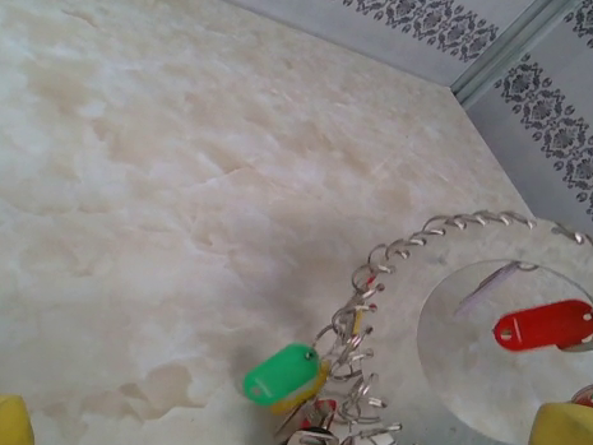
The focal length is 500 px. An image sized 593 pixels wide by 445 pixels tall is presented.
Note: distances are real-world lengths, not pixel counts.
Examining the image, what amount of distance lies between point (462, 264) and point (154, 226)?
0.611 feet

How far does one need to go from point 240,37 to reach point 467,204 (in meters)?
0.322

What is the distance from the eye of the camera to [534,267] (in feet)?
0.795

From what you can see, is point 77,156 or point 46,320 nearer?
point 46,320

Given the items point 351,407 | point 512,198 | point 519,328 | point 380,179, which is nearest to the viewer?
point 351,407

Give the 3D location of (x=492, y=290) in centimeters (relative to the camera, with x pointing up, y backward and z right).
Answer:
(-6.9, -51.6, 20.0)

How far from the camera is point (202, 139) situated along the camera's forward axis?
39.6 centimetres

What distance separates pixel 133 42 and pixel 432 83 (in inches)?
20.62

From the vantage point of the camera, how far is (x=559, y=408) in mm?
87

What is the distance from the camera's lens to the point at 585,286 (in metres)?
0.235

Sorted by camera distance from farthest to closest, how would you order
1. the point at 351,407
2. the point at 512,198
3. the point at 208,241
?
the point at 512,198
the point at 208,241
the point at 351,407

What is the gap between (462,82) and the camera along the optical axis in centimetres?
87.6

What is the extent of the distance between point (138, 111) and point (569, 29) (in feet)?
2.278

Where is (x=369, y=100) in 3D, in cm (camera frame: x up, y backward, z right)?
(15.0, -62.5, 8.9)

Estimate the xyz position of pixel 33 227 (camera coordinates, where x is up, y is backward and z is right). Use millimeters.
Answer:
(-3, -268, -144)

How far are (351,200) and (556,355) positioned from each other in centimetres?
26.7

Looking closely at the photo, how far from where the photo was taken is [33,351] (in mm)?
230

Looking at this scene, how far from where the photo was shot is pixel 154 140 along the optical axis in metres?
0.363

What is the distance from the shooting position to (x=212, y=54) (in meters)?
0.480

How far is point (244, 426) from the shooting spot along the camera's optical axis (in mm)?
269

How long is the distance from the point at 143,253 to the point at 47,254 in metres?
0.055

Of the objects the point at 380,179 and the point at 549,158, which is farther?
the point at 549,158
